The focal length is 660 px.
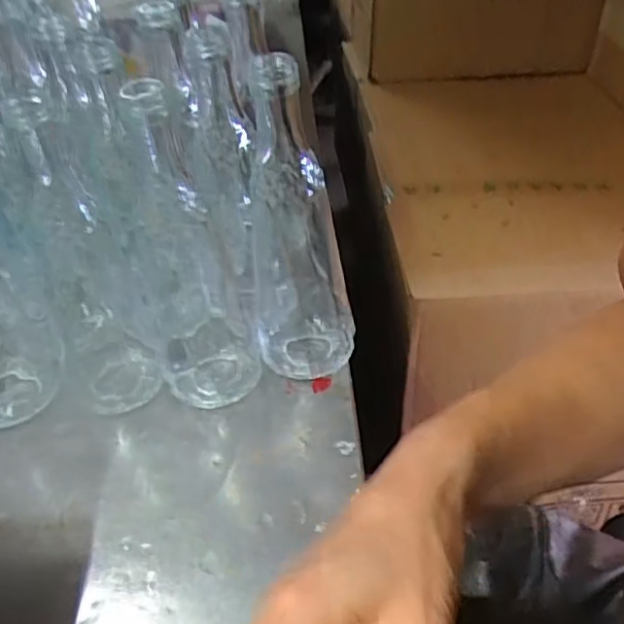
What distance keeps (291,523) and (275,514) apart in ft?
0.04

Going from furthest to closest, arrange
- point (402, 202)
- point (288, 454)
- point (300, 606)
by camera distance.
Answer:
point (402, 202) → point (288, 454) → point (300, 606)

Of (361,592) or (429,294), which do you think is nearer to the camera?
(361,592)

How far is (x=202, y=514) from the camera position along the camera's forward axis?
1.273 ft

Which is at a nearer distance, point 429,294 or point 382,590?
point 382,590

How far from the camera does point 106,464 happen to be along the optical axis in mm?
426

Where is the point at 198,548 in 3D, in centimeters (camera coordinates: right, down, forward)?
(-6.4, 13.4, 37.2)

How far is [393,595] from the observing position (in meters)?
0.22

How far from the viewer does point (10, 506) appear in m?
0.42

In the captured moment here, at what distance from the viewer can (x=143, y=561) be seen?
373mm

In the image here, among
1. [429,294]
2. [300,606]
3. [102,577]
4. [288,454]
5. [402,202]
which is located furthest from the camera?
[402,202]

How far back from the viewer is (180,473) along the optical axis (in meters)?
0.41

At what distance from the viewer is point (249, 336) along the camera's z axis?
47.4cm

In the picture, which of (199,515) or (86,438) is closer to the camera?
(199,515)

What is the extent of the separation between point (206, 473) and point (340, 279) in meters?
0.15

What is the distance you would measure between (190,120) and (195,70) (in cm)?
5.3

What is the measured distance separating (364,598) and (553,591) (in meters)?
0.26

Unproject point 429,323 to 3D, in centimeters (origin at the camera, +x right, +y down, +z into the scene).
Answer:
(11.6, 1.1, 65.1)

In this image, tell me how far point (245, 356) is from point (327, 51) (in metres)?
1.68

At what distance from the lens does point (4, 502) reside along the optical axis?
0.42m

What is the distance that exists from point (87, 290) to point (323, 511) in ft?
0.79

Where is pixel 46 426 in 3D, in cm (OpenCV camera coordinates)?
(-17.9, 7.7, 44.3)

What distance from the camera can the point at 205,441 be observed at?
0.43m
